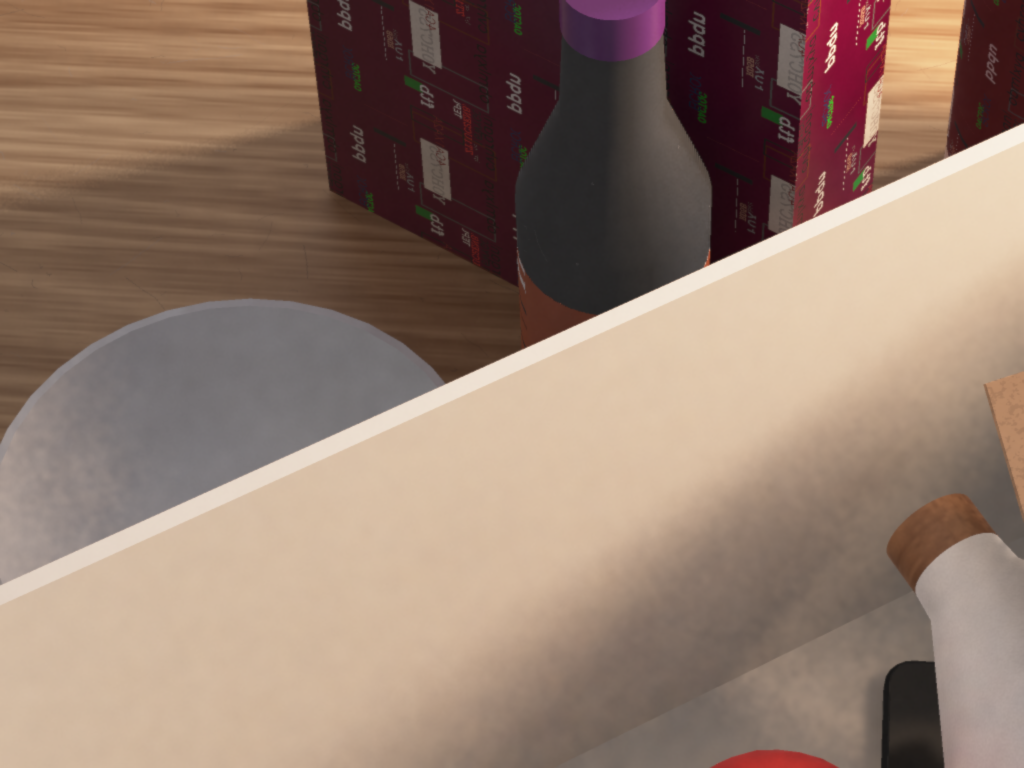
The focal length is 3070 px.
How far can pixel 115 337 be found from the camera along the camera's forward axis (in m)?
1.025

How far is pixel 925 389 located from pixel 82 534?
29.0 cm

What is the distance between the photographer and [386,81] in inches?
41.08

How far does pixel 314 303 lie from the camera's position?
108.9 cm

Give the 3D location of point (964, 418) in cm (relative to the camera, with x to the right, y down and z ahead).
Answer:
(13.8, 1.1, 93.7)

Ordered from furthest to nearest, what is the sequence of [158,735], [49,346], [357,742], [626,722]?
[49,346] > [626,722] > [357,742] > [158,735]

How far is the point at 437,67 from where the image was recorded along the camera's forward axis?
101.9 centimetres

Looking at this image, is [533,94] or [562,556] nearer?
[562,556]

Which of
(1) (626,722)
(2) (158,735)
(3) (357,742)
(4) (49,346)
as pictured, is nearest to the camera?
(2) (158,735)

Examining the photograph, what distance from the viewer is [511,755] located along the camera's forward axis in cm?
95.2

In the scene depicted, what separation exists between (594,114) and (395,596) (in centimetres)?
15.2

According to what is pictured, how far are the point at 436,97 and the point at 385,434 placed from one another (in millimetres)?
269

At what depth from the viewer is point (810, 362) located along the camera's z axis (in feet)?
2.843

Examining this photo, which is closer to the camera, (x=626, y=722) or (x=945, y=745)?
(x=945, y=745)

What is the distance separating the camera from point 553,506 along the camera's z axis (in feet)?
2.805

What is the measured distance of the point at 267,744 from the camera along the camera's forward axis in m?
0.873

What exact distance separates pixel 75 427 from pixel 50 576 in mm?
264

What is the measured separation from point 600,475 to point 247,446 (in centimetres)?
22.1

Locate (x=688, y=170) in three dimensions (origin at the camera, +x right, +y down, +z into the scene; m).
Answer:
(0.053, -0.064, 0.917)

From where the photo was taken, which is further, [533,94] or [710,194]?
[533,94]

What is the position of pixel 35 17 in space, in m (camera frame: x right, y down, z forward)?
(-0.182, -0.140, 1.174)

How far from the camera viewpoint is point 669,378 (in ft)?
2.741

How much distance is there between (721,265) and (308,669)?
0.163 meters
